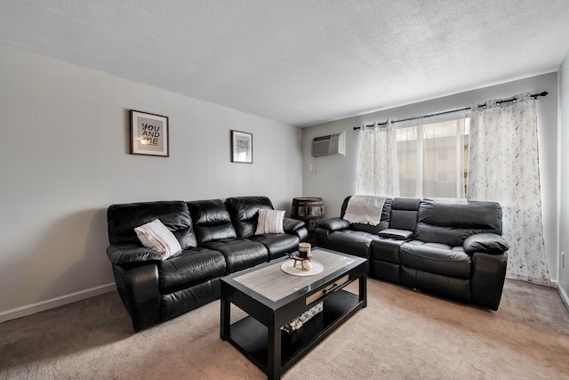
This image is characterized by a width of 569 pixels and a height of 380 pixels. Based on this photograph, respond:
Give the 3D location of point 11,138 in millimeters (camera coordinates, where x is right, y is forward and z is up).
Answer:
(-2380, 2020, 449)

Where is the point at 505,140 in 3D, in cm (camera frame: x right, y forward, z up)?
(261, 274, 59)

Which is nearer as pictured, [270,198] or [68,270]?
[68,270]

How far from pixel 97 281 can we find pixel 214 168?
189cm

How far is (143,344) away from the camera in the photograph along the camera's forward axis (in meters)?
1.69

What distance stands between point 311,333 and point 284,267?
51 centimetres

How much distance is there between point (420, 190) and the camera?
3404 mm

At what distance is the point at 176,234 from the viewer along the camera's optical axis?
2637 mm

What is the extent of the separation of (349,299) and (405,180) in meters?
2.18

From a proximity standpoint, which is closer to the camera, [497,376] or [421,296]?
[497,376]

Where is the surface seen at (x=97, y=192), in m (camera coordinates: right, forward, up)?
(-1.98, 2.46, -0.03)

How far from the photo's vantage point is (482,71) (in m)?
2.47

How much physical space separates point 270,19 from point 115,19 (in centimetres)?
110

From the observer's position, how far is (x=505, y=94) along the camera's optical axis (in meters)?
2.77

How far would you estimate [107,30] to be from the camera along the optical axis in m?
1.76

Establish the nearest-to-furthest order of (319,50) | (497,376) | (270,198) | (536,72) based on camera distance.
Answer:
1. (497,376)
2. (319,50)
3. (536,72)
4. (270,198)

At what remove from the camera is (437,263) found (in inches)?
90.7

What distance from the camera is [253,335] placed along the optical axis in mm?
1692

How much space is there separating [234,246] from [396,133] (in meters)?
2.94

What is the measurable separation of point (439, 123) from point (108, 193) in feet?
13.9

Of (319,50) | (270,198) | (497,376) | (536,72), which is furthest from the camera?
(270,198)

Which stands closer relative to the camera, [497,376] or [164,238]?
[497,376]

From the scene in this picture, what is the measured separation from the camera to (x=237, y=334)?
172 centimetres
